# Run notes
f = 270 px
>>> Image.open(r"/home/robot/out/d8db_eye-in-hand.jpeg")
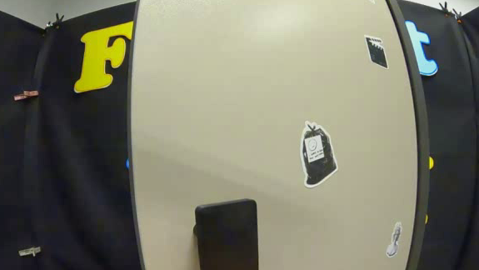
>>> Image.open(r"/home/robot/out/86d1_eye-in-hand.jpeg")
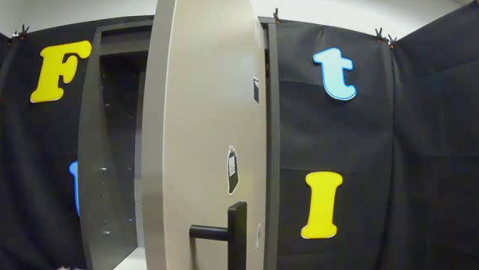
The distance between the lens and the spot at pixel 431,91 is 93.5 centimeters.
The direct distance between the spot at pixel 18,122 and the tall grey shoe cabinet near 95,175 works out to 78.3 centimeters.
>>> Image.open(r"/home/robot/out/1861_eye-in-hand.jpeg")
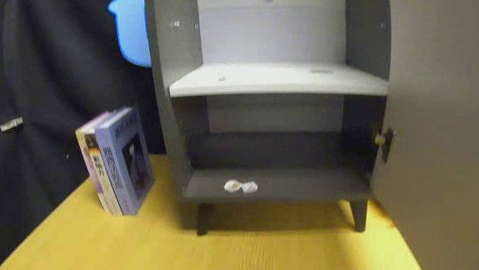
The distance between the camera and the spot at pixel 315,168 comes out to 51.8 centimeters.
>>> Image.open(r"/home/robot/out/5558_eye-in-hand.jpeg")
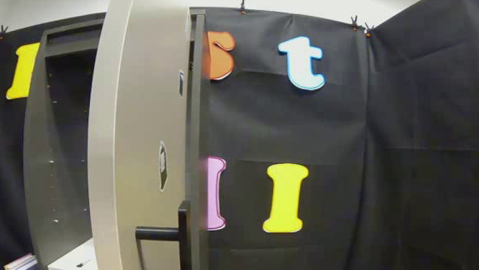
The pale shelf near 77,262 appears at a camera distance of 49.4 centimeters.
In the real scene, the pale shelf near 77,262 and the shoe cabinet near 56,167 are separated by 27.5 centimeters, point to point.
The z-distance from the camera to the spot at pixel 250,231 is 105.6 centimeters.
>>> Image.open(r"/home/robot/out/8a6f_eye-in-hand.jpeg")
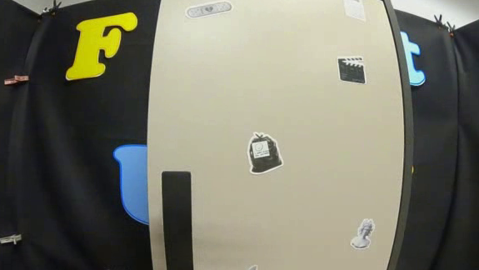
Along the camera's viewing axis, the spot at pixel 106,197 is 84.9 centimeters out.
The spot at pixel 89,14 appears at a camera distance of 91.1 centimeters.
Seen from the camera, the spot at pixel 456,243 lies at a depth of 81.7 centimeters.
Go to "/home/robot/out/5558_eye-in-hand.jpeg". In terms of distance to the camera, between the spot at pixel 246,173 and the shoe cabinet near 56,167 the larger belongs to the spot at pixel 246,173.
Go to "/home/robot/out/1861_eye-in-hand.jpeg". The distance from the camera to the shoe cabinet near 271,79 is 41.2 centimeters.
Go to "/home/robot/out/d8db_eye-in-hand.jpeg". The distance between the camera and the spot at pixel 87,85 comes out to 91.2 centimeters.
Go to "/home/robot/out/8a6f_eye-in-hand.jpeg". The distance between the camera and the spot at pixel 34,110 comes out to 85.5 centimeters.
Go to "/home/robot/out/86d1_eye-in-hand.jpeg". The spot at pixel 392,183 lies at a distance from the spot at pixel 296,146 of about 52.6 centimeters.
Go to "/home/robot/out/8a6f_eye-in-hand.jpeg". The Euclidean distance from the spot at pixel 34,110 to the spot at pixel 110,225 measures 60.3 centimeters.
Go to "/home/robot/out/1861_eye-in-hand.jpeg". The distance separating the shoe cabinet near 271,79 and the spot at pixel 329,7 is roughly 33.6 centimeters.
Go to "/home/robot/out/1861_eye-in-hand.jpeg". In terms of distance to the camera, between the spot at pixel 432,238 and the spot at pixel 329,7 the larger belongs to the spot at pixel 329,7.
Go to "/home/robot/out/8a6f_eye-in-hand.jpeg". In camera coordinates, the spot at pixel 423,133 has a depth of 94.0 centimeters.
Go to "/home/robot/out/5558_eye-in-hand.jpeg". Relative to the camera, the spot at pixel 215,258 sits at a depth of 102.8 centimeters.
